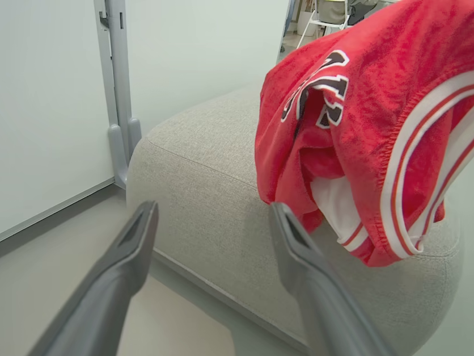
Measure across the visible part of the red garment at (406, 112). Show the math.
True span ≈ 14.8 cm
Edges: (310, 43), (469, 158)
Span in the image = √((469 − 310)² + (158 − 43)²) = 196 px
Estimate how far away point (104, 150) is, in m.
0.762
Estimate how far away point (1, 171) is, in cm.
56.5
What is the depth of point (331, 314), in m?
0.066
